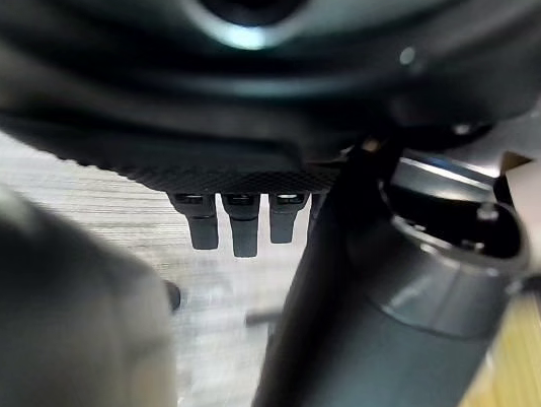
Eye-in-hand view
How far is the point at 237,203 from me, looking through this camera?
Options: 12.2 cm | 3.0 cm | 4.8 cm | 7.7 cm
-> 12.2 cm
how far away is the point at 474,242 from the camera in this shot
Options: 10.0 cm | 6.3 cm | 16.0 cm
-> 6.3 cm
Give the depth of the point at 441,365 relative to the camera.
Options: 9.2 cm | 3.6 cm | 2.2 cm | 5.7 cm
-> 5.7 cm
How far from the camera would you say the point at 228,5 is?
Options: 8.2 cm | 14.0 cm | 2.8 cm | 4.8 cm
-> 4.8 cm
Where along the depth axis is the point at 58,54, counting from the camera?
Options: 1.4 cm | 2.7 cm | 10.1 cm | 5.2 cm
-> 5.2 cm
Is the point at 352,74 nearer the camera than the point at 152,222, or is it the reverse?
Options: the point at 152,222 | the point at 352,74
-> the point at 352,74
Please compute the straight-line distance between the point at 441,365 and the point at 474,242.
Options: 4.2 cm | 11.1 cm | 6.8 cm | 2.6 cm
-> 2.6 cm
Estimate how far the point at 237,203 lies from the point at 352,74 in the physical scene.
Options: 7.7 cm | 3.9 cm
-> 7.7 cm
